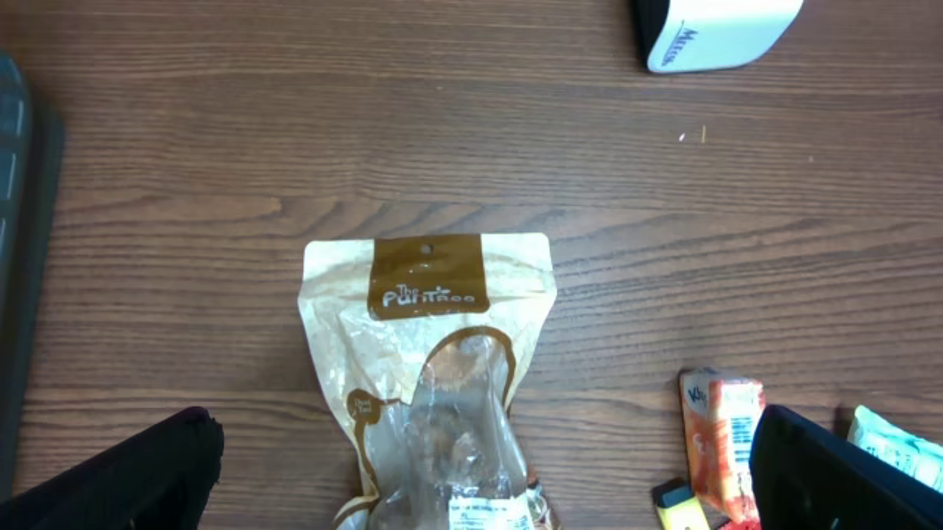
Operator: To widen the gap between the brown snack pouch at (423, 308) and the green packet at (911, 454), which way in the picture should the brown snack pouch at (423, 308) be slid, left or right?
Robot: left
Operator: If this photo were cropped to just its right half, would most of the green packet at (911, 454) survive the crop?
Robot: yes
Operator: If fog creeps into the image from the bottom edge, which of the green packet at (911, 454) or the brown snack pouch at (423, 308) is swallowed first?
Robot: the green packet
